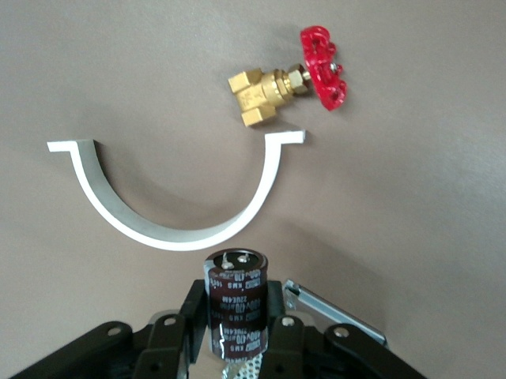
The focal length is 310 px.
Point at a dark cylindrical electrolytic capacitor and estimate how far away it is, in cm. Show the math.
Location: (235, 302)
Endpoints: (236, 248), (236, 361)
Apparent size = 361 − 248 = 113 px
Real size ≈ 5.2 cm
Distance = focal length × real size ÷ apparent size = 310 × 5.2 ÷ 113 = 14.3 cm
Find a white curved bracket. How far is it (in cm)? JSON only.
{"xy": [172, 238], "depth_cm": 25.1}
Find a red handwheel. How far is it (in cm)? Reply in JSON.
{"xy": [320, 66], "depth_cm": 17.5}
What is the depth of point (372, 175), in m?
0.229
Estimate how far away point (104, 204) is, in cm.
24.8
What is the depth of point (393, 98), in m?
0.212
